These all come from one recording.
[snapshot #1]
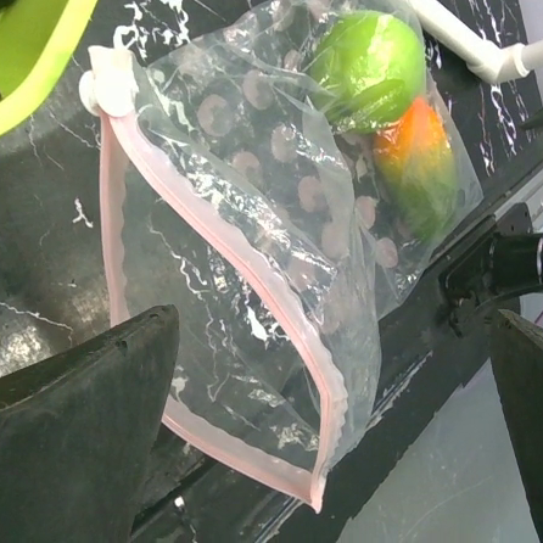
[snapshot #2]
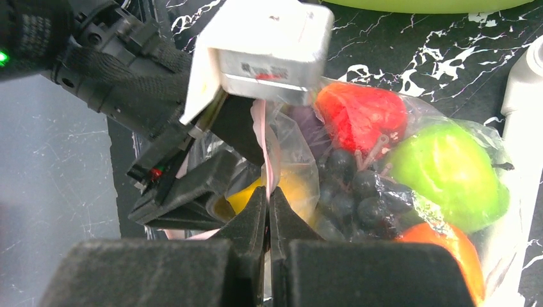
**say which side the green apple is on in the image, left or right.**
Right.

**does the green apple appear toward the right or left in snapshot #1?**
Right.

